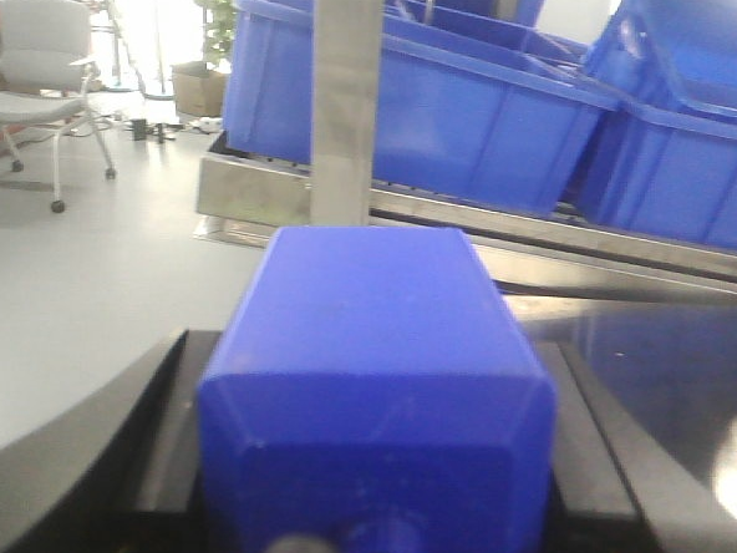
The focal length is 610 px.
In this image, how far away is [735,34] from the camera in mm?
1001

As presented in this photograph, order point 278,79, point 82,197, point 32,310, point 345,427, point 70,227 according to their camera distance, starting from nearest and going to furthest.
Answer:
point 345,427 < point 278,79 < point 32,310 < point 70,227 < point 82,197

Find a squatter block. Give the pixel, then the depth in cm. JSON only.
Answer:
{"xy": [369, 348], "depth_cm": 8.1}

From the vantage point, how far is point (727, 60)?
1.01 meters

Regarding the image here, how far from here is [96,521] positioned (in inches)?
2.90

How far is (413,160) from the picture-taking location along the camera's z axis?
747 mm

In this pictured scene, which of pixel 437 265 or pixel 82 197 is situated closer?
pixel 437 265

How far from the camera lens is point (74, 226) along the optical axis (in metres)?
2.41

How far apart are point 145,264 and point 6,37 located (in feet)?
4.34

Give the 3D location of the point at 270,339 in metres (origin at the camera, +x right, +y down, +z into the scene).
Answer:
(-0.013, 0.008, 0.082)

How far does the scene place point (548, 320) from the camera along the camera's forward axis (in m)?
0.66

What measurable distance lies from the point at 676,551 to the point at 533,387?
2.1cm

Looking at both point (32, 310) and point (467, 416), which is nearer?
point (467, 416)

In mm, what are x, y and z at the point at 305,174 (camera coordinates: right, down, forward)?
(-70, -112, 675)

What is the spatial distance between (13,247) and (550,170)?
208.2 centimetres

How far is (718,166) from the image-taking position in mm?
741

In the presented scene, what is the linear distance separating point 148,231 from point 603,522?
8.354 ft

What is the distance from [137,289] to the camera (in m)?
2.04
